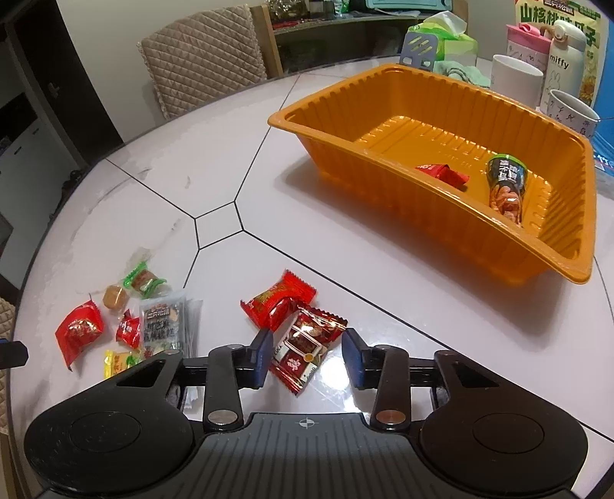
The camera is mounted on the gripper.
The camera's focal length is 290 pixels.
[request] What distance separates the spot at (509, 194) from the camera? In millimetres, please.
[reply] 189 millimetres
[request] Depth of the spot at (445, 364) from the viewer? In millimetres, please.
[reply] 78 millimetres
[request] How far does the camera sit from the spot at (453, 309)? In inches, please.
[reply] 7.1 inches
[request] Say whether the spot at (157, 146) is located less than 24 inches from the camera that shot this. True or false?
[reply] true
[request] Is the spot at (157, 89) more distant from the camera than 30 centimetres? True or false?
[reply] true
